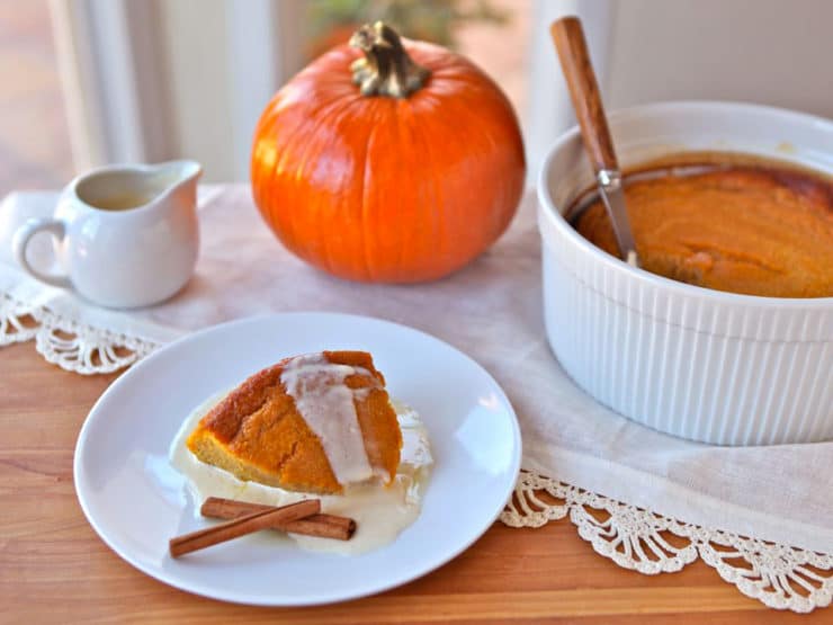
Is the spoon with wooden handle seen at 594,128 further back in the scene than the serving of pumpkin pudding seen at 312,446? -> Yep
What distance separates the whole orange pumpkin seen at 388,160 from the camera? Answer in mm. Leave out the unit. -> 832
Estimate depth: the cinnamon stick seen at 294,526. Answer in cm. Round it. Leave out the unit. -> 70
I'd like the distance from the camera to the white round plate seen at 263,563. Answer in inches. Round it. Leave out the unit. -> 27
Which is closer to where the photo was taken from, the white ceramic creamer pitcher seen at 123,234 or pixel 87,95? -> white ceramic creamer pitcher seen at 123,234
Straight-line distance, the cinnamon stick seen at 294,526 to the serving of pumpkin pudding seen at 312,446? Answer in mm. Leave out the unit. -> 39
